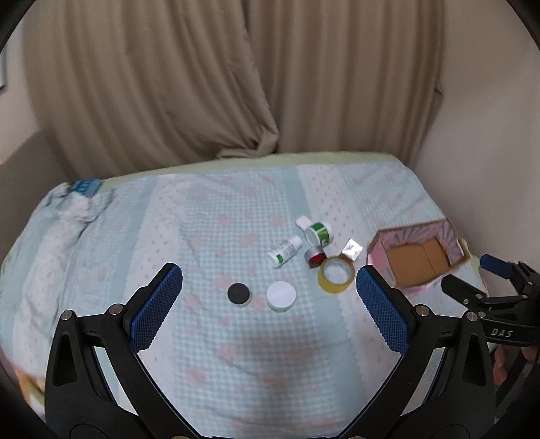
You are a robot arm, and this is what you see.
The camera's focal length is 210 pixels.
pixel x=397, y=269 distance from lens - 51.0 cm
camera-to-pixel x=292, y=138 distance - 93.0 cm
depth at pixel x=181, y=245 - 59.1 cm
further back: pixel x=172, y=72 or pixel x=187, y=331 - pixel x=172, y=72
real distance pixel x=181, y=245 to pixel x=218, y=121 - 53.5 cm
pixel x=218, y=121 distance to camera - 81.5 cm
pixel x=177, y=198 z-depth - 73.3 cm
